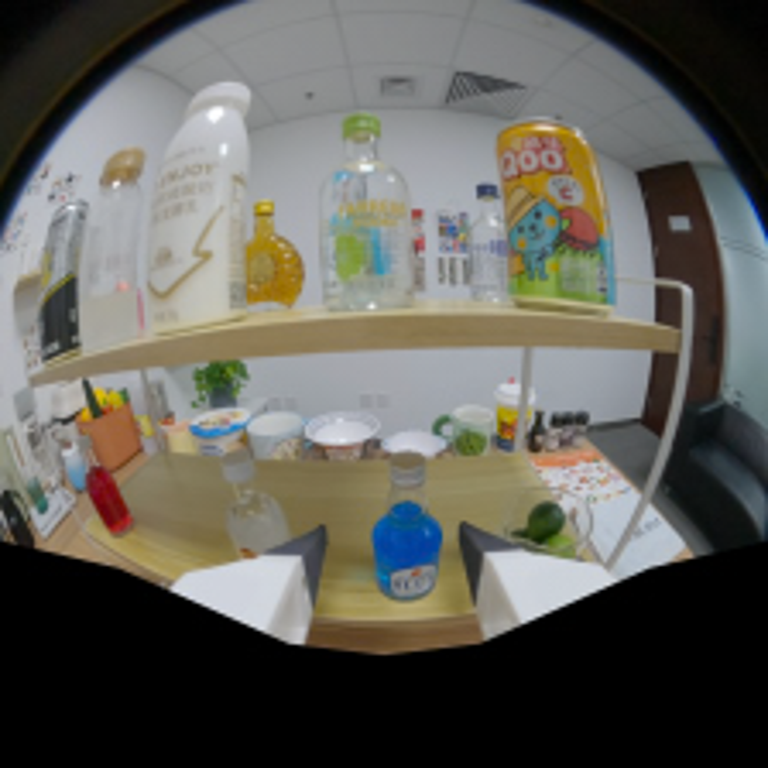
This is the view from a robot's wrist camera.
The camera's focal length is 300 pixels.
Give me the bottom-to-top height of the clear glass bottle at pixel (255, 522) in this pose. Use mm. Roughly 98mm
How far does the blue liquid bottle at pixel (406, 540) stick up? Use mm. Roughly 98mm
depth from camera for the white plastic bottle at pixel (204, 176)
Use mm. Roughly 85mm
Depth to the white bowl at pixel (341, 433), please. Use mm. Roughly 593mm
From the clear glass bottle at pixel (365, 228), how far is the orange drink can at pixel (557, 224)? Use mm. Roughly 76mm
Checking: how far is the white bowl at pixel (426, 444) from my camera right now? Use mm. Roughly 602mm
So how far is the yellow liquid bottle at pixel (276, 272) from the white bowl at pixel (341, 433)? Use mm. Roughly 428mm
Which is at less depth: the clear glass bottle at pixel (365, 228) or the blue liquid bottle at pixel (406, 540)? The clear glass bottle
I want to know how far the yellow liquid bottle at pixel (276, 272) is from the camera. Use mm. Roughly 206mm
